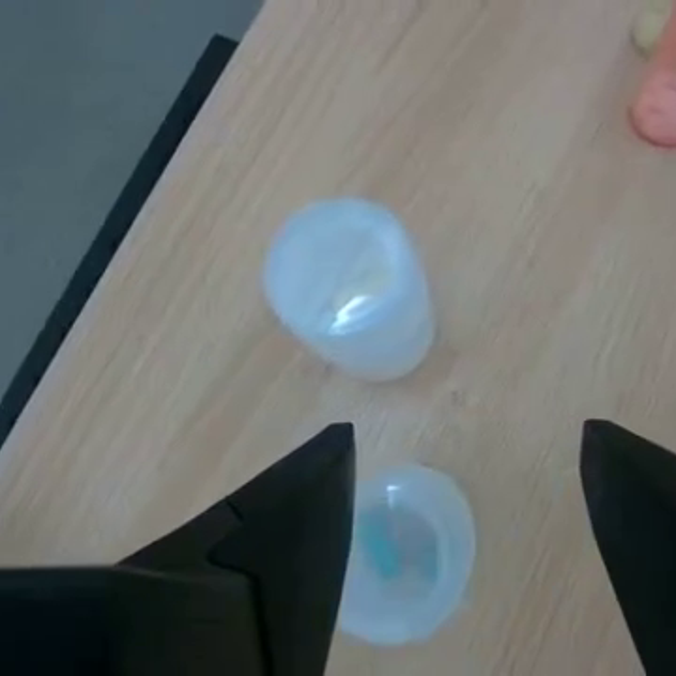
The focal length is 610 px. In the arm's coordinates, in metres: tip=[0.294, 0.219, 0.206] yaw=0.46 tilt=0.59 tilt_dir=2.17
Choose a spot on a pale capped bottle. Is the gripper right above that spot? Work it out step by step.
Pale capped bottle: at (404, 556)
Going straight down, the gripper lands at: (469, 466)
Error right in the picture ≈ -0.019 m
Error up in the picture ≈ -0.024 m
Picture right, in the arm's axes = (cos(yaw), sin(yaw)) = (cos(0.46), sin(0.46)) = (0.896, 0.444)
Picture up, in the arm's axes = (-sin(yaw), cos(yaw)) = (-0.444, 0.896)
Move = error right × picture right + error up × picture up = -0.019 × (0.896, 0.444) + (-0.024) × (-0.444, 0.896) = (-0.006, -0.030) m
Goal = tip + move = (0.294, 0.219) + (-0.006, -0.030) = (0.288, 0.189) m
Length of the move = √((-0.006)² + (-0.030)²) = 0.031 m
Lined up (within 0.02 m)? 0.031 ≥ 0.02, so no
